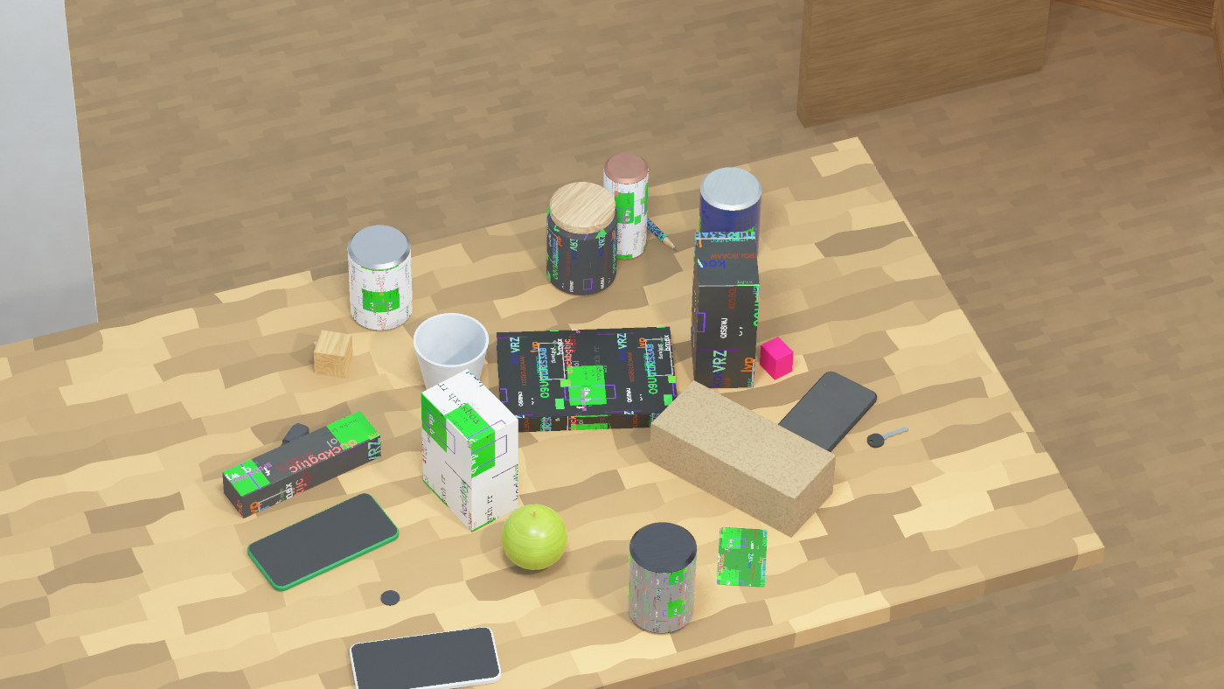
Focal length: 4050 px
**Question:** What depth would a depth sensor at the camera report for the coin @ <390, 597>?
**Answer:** 4.51 m

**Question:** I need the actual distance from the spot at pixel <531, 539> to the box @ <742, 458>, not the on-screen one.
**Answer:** 0.27 m

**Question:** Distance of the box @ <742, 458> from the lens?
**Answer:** 4.58 m

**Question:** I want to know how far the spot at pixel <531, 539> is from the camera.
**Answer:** 4.50 m

